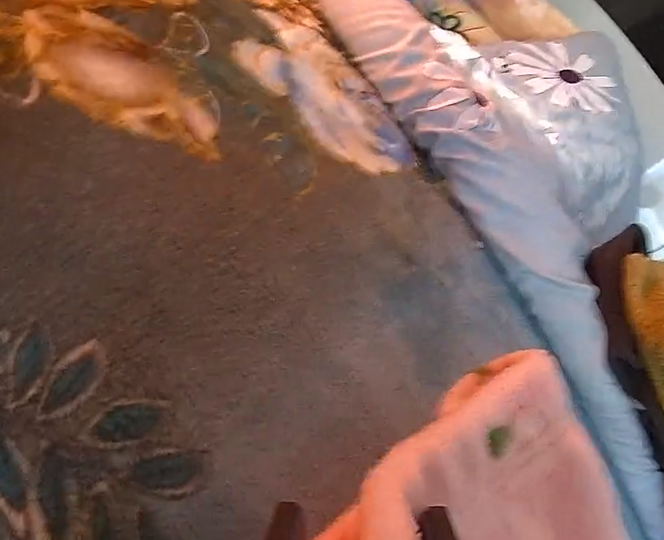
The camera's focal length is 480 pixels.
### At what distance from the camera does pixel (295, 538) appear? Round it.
0.09 m

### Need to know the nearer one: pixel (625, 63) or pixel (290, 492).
pixel (290, 492)

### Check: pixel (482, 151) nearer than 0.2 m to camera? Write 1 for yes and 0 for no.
0

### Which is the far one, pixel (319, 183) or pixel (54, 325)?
pixel (319, 183)

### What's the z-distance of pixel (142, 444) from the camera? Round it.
0.11 m

